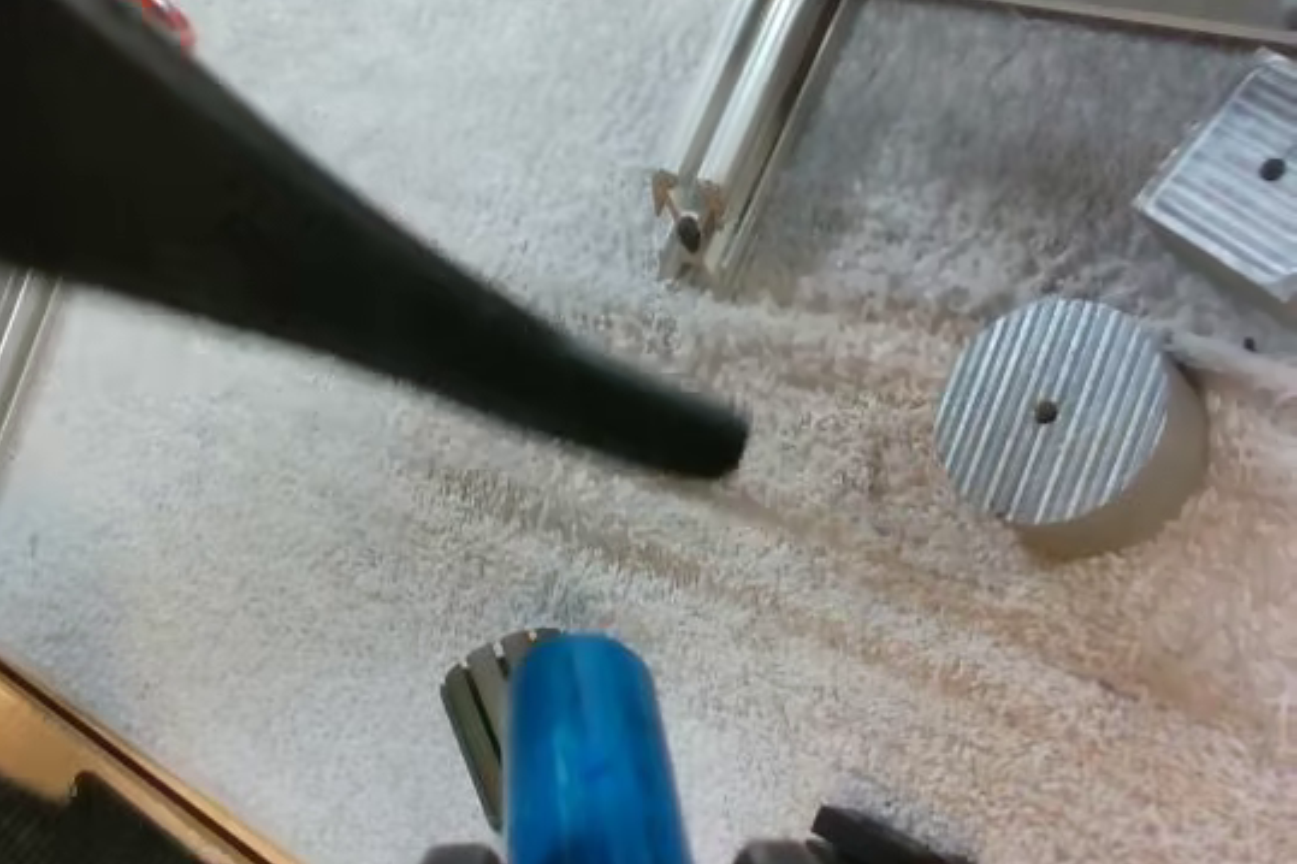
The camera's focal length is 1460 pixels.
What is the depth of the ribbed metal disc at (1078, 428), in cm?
30.4
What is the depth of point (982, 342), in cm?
32.3
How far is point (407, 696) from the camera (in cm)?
44.4
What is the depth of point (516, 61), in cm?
47.5
